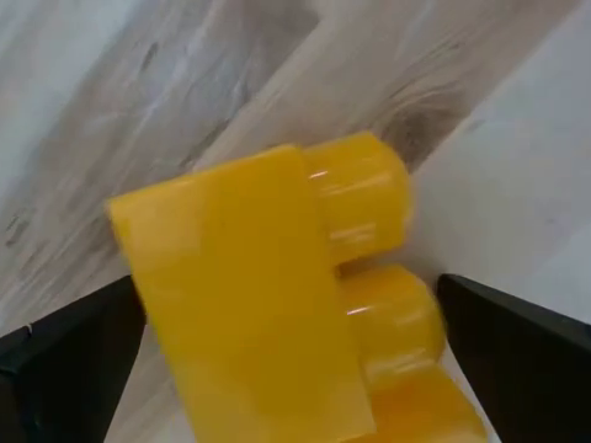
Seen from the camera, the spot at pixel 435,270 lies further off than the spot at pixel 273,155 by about 1.6 inches.
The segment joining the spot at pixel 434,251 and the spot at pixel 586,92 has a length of 2.1 inches.
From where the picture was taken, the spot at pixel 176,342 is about 2.9 inches away.
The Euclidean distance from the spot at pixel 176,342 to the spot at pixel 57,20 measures 3.2 inches.
